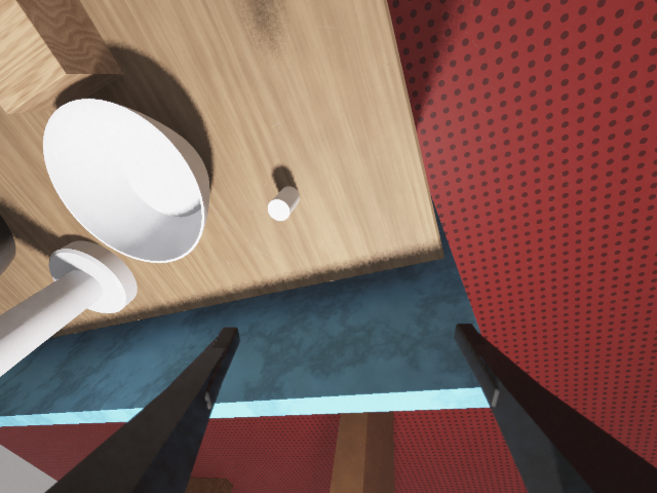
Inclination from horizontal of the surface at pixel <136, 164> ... 0 degrees
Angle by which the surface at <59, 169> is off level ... 72 degrees
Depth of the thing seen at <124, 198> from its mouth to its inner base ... 1.8in
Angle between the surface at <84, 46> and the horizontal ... 90 degrees
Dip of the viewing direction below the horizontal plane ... 58 degrees
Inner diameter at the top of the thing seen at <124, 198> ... 4.8in
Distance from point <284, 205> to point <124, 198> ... 6.3in
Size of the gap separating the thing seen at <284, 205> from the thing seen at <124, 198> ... 1.8in
